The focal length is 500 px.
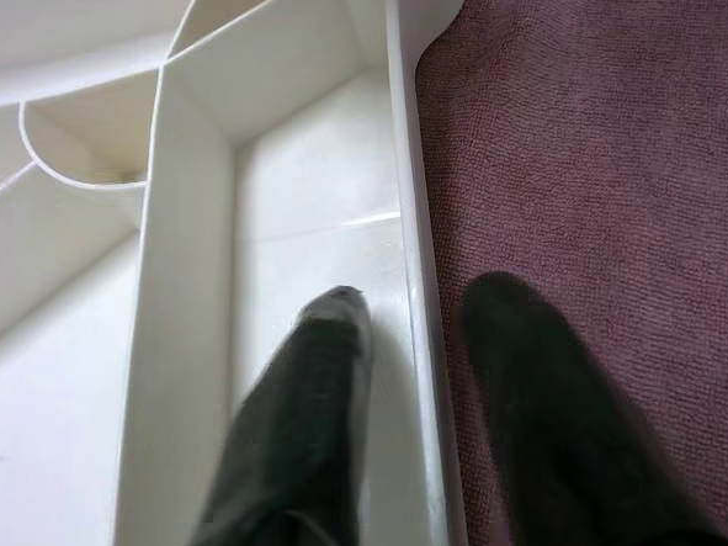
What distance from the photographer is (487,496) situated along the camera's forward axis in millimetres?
96

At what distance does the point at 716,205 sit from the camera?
0.356 feet

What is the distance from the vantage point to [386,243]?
0.127m

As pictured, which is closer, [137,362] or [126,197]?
[137,362]

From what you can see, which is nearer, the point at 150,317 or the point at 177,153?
the point at 150,317

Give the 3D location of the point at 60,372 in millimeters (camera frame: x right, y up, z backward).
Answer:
(-90, -30, -149)

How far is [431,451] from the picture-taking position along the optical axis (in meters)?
0.079

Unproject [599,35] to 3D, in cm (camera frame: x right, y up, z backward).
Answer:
(6.5, 6.5, -13.2)

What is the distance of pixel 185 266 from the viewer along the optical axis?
0.124 metres

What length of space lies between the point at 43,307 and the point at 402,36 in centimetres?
13.6

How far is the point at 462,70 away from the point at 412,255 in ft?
0.242

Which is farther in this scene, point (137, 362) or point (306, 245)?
point (306, 245)

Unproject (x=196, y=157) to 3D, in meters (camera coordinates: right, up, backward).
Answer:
(-0.046, 0.032, -0.136)

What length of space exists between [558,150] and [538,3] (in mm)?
51

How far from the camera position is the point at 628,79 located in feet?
0.410

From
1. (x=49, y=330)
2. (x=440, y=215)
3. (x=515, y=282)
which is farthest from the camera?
(x=49, y=330)

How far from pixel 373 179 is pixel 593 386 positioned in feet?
0.282

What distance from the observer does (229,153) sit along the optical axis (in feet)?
0.492

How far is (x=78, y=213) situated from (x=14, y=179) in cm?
1.8

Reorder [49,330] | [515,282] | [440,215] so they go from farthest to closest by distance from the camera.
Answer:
[49,330] > [440,215] > [515,282]

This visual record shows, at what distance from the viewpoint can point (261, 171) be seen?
5.83 inches

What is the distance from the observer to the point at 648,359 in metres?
0.102
